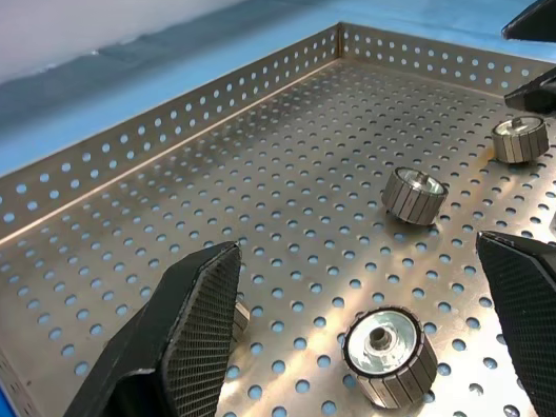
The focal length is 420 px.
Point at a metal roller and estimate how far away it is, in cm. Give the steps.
Pixel: (386, 349)
Edges: (368, 312), (411, 402)
Apparent size = √((411 − 368)² + (402 − 312)²) = 100 px
True size ≈ 4.0 cm
Depth = focal length × true size ÷ apparent size = 420 × 4.0 ÷ 100 = 16.8 cm
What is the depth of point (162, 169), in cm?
33.2
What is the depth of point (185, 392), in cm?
6.7
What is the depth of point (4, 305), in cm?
23.3
